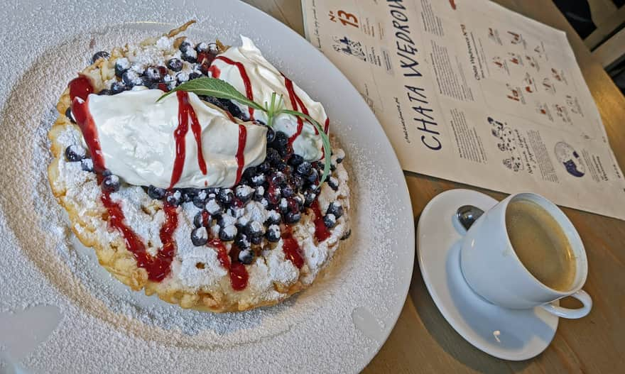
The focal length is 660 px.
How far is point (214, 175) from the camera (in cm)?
38.5
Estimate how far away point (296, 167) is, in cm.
44.0
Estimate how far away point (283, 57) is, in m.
0.517
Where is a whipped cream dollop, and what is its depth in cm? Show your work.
Location: (155, 140)
Endpoints: (94, 123), (263, 157)
Size in pixels = √((263 − 94)² + (157 − 123)²) = 172 px
True size ≈ 9.9 cm
Distance from the camera = focal length × true size / size in pixels = 660 × 9.9 / 172 = 38.0 cm
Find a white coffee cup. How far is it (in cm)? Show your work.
Location: (508, 270)
Endpoints: (464, 235), (591, 302)
Size in pixels = √((591 − 464)² + (302 − 235)²) = 144 px
True size ≈ 10.0 cm
Distance from the camera = focal length × true size / size in pixels = 660 × 10.0 / 144 = 45.8 cm
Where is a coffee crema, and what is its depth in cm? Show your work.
Location: (540, 244)
Endpoints: (513, 201), (569, 289)
Size in pixels = √((569 − 513)² + (289 − 201)²) = 104 px
True size ≈ 7.5 cm
Distance from the camera = focal length × true size / size in pixels = 660 × 7.5 / 104 = 47.6 cm
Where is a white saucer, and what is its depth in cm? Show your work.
Location: (458, 293)
Endpoints: (424, 209), (520, 358)
Size in pixels = √((520 − 424)² + (358 − 209)²) = 177 px
True size ≈ 13.1 cm
Distance from the camera = focal length × true size / size in pixels = 660 × 13.1 / 177 = 48.8 cm
